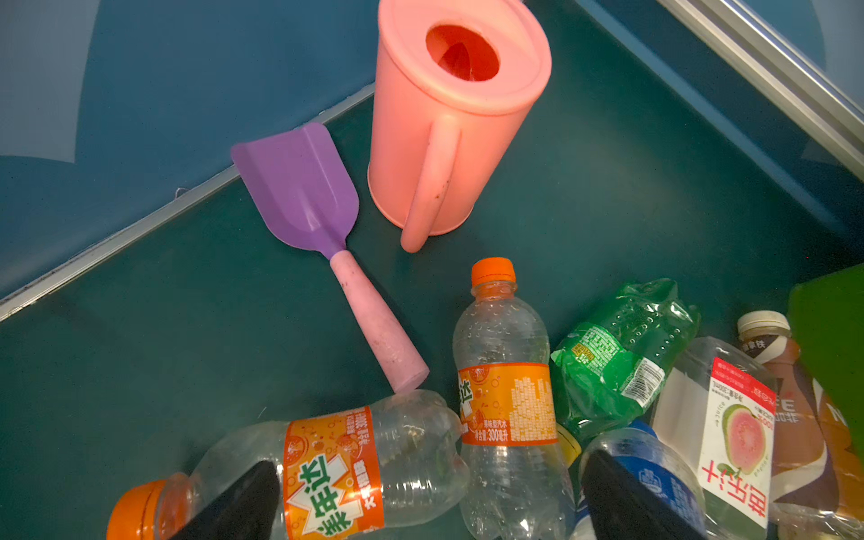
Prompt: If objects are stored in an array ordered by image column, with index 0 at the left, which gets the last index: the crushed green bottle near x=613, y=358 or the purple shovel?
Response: the crushed green bottle

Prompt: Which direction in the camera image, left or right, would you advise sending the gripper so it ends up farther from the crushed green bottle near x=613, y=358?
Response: left

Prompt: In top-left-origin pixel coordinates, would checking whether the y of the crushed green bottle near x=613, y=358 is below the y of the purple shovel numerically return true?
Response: no

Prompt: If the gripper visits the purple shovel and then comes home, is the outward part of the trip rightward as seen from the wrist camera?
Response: no

